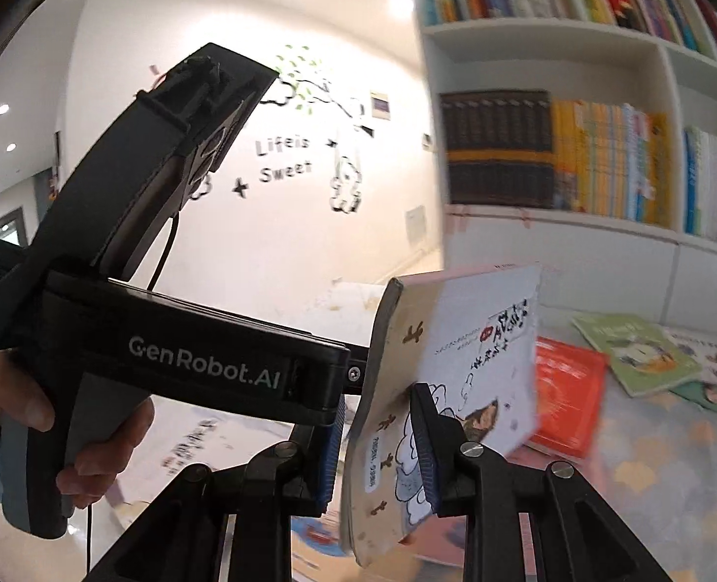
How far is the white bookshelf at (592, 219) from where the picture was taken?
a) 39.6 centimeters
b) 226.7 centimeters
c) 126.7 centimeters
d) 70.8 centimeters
a) 39.6 centimeters
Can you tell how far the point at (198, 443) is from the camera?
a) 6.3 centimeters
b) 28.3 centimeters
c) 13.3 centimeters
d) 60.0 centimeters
b) 28.3 centimeters
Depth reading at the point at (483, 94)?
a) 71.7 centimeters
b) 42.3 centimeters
b) 42.3 centimeters
